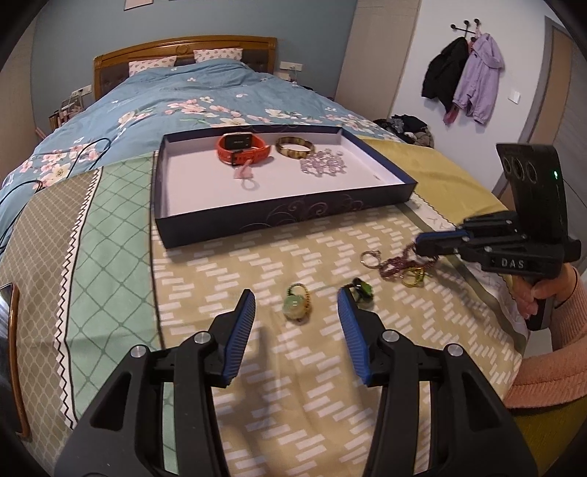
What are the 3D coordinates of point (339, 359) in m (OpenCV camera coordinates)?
(0.028, 0.078, 0.128)

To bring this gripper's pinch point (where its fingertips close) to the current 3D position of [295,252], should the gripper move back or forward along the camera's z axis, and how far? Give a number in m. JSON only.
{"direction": "forward", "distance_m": 0.056}

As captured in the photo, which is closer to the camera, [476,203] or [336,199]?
[336,199]

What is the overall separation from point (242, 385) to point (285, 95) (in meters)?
1.315

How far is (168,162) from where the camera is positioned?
0.255 meters

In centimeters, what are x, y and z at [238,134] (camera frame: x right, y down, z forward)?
(-8.0, -14.2, 28.5)

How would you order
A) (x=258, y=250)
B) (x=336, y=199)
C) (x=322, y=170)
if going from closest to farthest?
(x=258, y=250)
(x=336, y=199)
(x=322, y=170)

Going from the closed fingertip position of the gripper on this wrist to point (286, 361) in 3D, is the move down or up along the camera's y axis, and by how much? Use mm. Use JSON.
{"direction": "down", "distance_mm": 41}

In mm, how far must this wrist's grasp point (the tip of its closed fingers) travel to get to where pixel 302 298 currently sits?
16

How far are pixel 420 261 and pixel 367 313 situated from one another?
0.471 feet

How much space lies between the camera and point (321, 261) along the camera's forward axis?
18.4 centimetres

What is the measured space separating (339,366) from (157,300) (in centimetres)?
12.9

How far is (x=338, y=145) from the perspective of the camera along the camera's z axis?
1.249 ft

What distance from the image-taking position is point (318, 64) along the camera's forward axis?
202.6 centimetres

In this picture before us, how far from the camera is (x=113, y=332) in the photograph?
10.3 cm

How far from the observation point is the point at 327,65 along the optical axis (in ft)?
6.767

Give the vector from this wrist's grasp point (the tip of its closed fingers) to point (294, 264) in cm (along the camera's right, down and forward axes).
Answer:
(-0.1, -1.3, 4.7)

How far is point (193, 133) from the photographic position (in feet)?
0.884

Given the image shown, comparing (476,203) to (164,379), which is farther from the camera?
(476,203)

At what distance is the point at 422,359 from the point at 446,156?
1894mm

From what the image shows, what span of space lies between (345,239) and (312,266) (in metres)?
0.048

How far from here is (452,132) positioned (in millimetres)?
1298

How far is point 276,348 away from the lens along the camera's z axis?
0.127 m

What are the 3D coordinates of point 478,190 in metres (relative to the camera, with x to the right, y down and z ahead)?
(0.440, -0.110, 0.404)

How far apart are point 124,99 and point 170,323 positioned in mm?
1456

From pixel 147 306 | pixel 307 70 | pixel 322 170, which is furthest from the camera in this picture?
pixel 307 70

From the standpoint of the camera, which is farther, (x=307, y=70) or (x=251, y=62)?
(x=307, y=70)
